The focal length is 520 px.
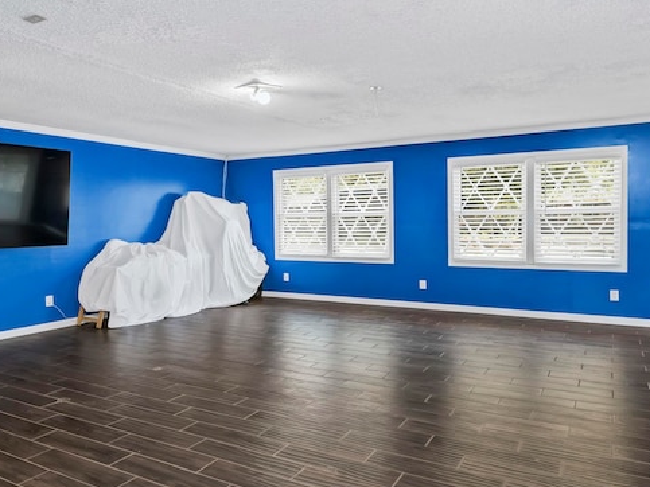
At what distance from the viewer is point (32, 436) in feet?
9.53

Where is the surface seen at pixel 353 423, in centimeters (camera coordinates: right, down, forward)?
(16, 106, 312)

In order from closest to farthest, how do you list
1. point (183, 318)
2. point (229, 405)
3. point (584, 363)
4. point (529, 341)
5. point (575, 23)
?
point (575, 23)
point (229, 405)
point (584, 363)
point (529, 341)
point (183, 318)

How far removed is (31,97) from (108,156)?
216 centimetres

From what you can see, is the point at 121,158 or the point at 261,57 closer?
the point at 261,57

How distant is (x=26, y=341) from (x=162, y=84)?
313 cm

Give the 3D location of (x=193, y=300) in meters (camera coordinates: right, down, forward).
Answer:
(-1.74, 0.75, 6.85)

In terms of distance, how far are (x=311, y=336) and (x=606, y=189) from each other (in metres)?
3.65

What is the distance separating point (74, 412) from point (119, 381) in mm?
634

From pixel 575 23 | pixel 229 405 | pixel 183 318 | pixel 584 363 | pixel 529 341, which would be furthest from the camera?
pixel 183 318

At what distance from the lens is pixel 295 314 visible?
21.9 ft

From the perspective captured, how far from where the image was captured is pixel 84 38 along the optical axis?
296 centimetres

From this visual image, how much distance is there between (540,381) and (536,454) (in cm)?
131

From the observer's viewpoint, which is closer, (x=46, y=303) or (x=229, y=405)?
(x=229, y=405)

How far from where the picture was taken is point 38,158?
5.34 meters

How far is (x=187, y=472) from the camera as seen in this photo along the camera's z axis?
2504mm

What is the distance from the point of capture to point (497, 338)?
207 inches

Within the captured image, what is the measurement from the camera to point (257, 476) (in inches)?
97.3

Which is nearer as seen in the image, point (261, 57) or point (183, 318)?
point (261, 57)

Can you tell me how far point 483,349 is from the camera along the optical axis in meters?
4.84

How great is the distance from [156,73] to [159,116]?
1.61 meters

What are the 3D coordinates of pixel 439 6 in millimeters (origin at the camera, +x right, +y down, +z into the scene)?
(565, -1178, 2599)

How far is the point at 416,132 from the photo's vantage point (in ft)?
21.2
